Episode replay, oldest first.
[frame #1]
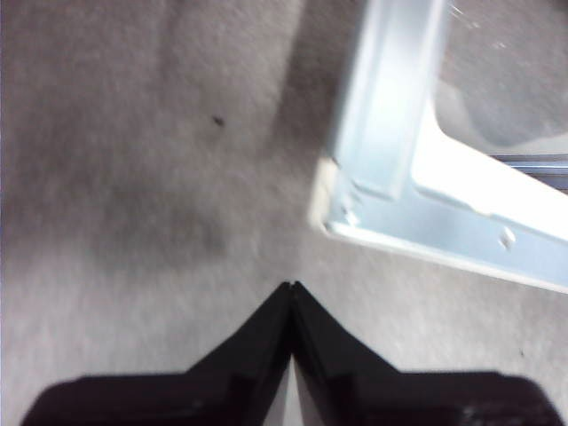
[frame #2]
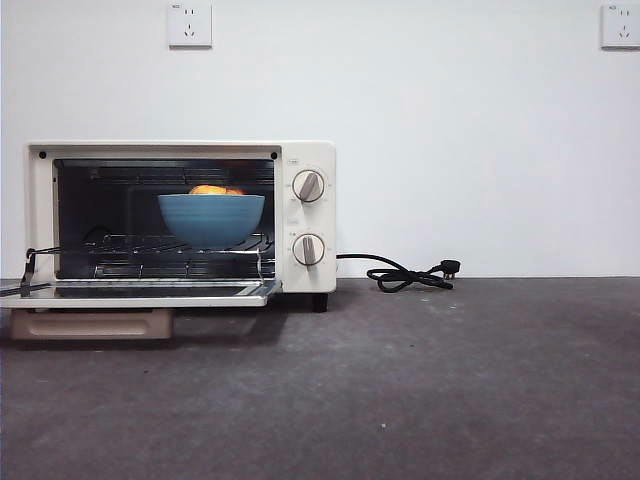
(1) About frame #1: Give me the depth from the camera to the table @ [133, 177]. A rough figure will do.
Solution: 127 millimetres
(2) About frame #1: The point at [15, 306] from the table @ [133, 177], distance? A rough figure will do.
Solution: 49 millimetres
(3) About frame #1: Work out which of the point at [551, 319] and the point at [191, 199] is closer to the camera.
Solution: The point at [191, 199]
